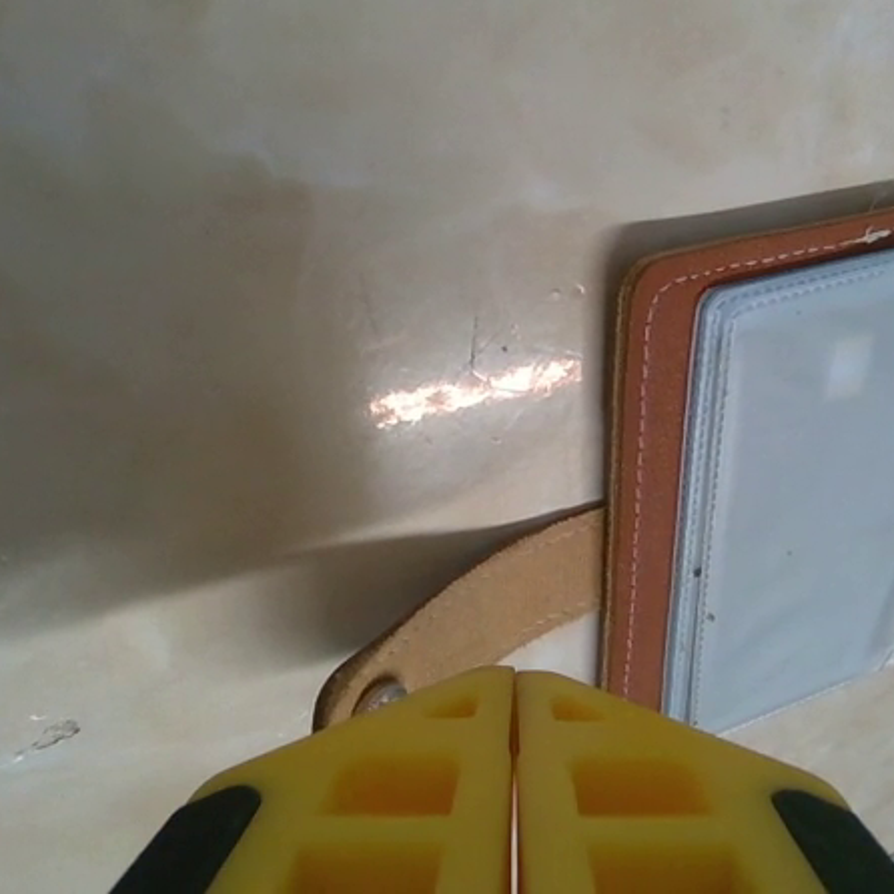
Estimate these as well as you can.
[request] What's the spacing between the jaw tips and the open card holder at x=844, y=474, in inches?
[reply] Roughly 3.0 inches.
